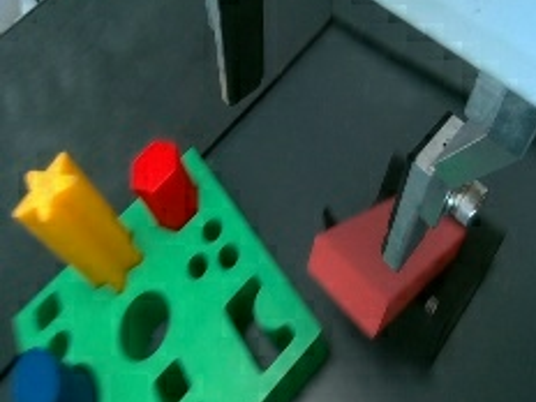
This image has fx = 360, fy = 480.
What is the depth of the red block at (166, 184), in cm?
32.5
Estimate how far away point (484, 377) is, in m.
0.31
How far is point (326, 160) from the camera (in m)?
0.44
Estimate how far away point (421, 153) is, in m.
0.14
